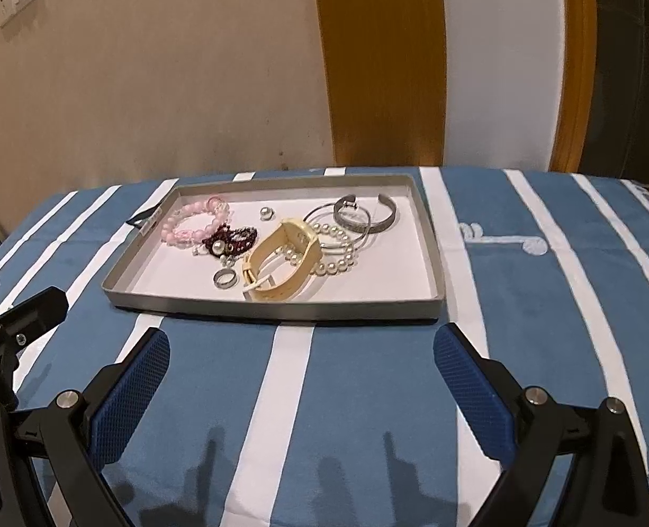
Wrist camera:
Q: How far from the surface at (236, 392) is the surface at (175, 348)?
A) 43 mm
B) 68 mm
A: B
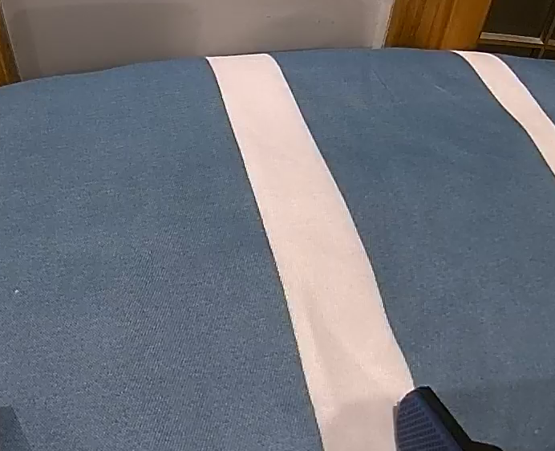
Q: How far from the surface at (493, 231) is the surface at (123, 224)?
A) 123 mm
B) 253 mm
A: A
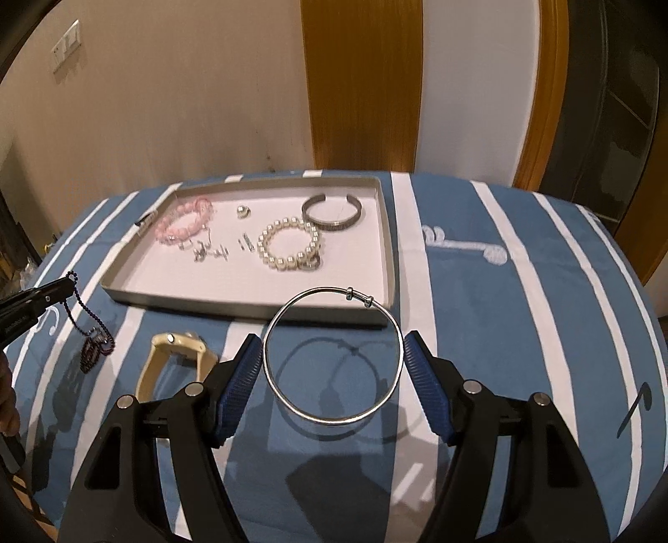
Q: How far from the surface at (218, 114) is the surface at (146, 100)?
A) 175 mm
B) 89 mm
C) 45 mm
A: A
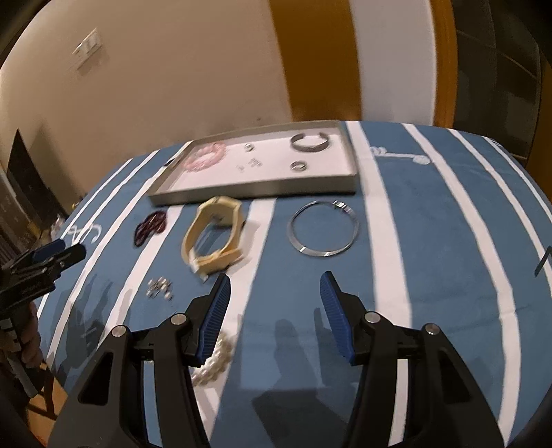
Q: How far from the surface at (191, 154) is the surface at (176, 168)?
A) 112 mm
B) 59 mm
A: B
